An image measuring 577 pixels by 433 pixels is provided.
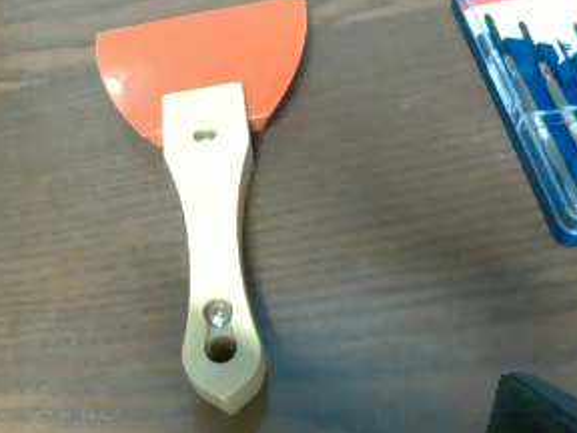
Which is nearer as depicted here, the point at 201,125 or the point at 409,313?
the point at 409,313

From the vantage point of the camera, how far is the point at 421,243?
0.24 meters

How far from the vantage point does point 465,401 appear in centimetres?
20.7

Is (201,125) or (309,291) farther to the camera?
(201,125)

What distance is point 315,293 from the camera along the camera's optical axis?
0.750ft

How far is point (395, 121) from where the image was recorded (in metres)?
0.27

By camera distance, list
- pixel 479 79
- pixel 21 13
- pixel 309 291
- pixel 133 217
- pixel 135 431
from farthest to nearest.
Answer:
pixel 21 13 → pixel 479 79 → pixel 133 217 → pixel 309 291 → pixel 135 431

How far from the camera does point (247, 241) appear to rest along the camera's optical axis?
241mm

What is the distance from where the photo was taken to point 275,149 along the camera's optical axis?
0.868 feet

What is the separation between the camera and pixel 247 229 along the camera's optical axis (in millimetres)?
244

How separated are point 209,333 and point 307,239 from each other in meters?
0.05

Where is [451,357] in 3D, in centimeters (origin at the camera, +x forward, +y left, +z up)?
(21.4, -4.9, -4.3)

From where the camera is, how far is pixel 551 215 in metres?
0.23

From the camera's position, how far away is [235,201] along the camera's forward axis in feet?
0.77

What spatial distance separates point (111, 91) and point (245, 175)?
7.5 centimetres

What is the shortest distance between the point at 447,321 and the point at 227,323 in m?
0.07

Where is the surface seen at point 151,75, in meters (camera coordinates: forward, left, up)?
(0.275, 0.060, 0.061)

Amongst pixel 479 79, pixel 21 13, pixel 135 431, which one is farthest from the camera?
pixel 21 13

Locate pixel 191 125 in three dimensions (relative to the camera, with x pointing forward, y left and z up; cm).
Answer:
(25.4, 3.9, 3.6)

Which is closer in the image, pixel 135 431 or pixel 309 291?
pixel 135 431

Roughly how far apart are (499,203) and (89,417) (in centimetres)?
15.9

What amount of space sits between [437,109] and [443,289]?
0.260 feet

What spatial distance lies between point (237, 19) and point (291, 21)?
0.03m
